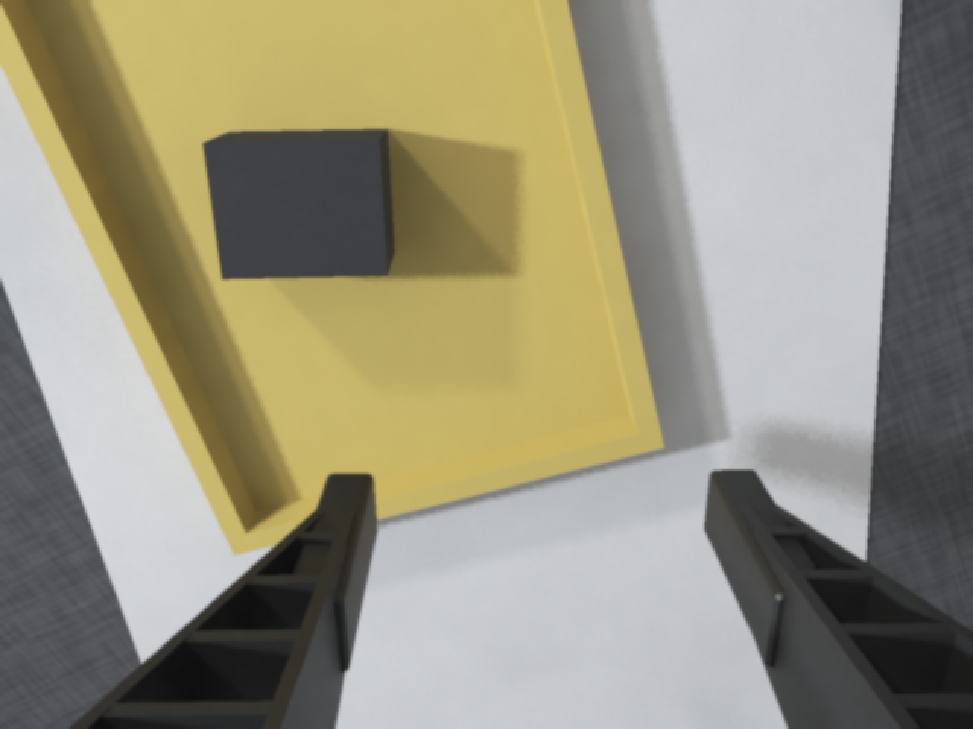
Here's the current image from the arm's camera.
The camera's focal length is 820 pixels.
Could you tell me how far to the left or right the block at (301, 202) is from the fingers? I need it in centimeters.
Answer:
4.5cm to the left.
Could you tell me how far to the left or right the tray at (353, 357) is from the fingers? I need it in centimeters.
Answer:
4.0cm to the left.
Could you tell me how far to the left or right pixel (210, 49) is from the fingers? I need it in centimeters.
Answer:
6.5cm to the left.
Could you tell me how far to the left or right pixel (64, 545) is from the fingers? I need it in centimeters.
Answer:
11.9cm to the left.
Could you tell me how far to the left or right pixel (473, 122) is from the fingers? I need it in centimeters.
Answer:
1.2cm to the left.
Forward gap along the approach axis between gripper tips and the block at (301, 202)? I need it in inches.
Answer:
1.5in.
